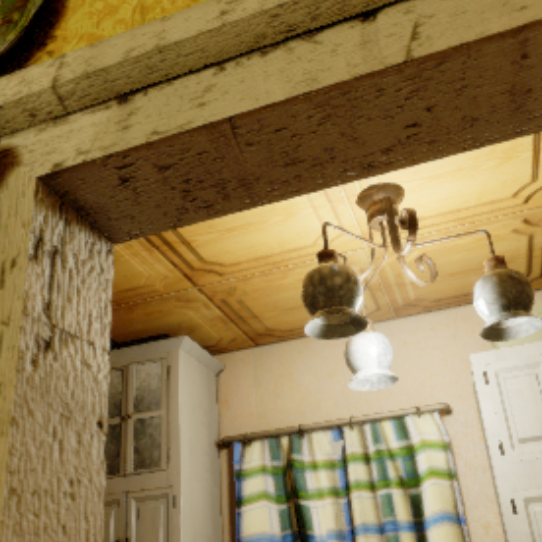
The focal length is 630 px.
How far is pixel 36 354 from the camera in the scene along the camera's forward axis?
2.94 feet

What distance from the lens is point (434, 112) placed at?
0.94m

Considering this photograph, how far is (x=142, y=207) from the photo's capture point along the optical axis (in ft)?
3.58

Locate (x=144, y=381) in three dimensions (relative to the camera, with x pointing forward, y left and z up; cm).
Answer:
(332, 68, -61)

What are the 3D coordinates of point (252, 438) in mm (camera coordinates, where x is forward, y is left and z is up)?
(3378, 102, -934)

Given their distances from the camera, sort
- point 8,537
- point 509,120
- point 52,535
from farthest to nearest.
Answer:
point 509,120 > point 52,535 > point 8,537

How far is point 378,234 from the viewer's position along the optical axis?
2753 mm

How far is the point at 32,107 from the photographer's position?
1046 millimetres

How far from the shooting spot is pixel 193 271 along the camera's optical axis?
2.92 metres

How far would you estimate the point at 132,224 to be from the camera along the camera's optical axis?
1.14 meters

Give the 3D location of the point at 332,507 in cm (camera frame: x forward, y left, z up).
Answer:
(312, -32, -122)

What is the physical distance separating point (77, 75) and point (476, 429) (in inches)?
108

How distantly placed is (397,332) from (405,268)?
117 cm

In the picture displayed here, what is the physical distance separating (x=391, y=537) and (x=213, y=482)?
3.27 feet

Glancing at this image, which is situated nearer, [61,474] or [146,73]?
[61,474]

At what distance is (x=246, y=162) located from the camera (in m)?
1.01

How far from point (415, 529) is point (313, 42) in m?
2.65

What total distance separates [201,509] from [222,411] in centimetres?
65

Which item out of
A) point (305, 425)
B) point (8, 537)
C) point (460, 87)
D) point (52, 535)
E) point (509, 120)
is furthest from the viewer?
point (305, 425)

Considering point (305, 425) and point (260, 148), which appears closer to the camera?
point (260, 148)

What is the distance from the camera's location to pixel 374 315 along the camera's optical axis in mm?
3482

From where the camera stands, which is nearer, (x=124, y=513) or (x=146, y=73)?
(x=146, y=73)

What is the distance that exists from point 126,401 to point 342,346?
4.07ft
